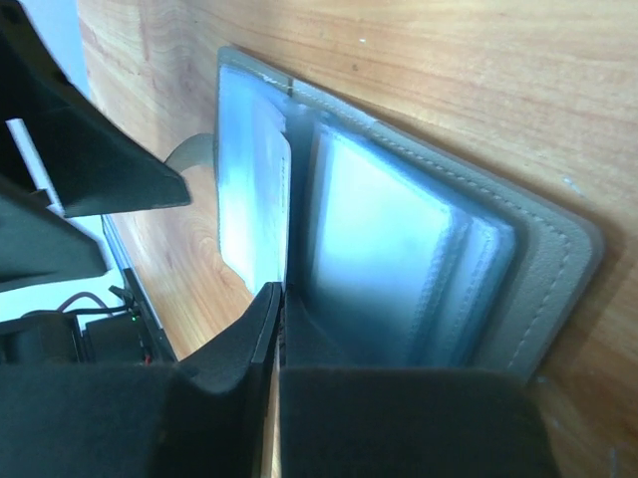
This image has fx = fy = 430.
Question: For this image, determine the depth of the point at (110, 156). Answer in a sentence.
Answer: The estimated depth of the point at (110, 156) from the camera is 18.4 cm.

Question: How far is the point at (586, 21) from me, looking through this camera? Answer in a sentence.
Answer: In this image, the depth of the point at (586, 21) is roughly 7.1 cm.

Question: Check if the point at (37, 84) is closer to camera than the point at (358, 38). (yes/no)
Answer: No

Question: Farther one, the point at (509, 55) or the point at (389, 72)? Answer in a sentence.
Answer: For the point at (509, 55) versus the point at (389, 72), the deeper object is the point at (389, 72).

